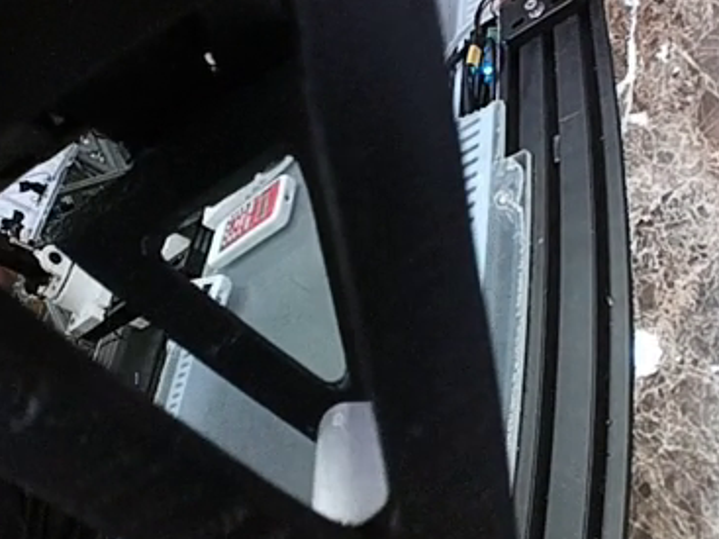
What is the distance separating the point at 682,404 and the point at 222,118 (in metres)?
0.207

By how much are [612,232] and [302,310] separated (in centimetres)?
26.5

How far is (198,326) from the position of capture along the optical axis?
4.83 inches

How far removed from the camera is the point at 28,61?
43mm

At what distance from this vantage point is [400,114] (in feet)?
0.152

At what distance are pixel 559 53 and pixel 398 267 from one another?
0.382m

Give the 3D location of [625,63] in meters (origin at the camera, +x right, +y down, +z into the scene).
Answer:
(0.147, -0.111, 0.337)

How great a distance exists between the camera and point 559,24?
398 millimetres

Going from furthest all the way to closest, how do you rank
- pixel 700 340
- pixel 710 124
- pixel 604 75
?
pixel 604 75, pixel 710 124, pixel 700 340

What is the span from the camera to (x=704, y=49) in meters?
0.294

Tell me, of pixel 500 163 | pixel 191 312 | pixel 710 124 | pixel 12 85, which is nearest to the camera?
pixel 12 85

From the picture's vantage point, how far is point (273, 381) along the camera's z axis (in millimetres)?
123

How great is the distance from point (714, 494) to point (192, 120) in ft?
0.699

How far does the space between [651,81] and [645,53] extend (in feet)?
0.067

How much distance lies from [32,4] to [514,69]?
413mm

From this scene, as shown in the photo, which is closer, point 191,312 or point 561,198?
point 191,312

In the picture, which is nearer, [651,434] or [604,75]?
[651,434]

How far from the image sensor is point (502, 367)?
32.2cm

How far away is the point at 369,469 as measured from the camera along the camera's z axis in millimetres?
85

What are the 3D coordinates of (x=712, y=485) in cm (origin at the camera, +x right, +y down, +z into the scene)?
(12.8, 7.9, 21.4)

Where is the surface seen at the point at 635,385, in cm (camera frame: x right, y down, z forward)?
(11.4, 4.8, 25.9)

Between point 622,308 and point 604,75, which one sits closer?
point 622,308

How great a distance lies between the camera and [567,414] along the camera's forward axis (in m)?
0.281
